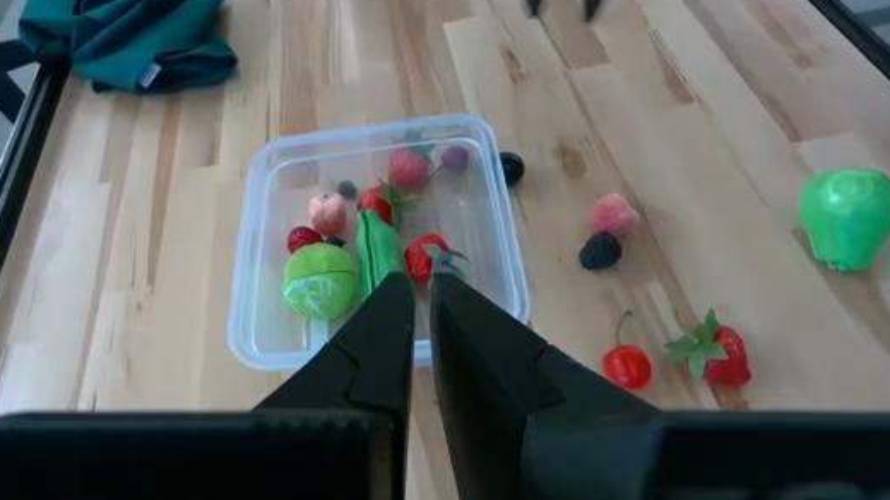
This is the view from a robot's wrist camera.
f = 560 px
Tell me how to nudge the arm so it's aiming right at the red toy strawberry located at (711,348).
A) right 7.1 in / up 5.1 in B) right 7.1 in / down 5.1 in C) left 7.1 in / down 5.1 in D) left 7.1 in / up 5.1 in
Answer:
B)
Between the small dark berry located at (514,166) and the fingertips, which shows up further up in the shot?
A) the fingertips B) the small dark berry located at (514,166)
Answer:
B)
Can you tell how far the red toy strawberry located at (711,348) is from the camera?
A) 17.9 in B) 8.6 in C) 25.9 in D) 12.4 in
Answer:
D)
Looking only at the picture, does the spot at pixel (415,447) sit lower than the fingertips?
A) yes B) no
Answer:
A)
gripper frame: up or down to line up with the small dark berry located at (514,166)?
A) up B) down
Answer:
B)
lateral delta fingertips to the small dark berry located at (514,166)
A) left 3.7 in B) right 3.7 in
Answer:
B)
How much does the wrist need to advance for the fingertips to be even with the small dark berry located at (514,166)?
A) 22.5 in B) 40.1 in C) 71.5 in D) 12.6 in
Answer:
D)
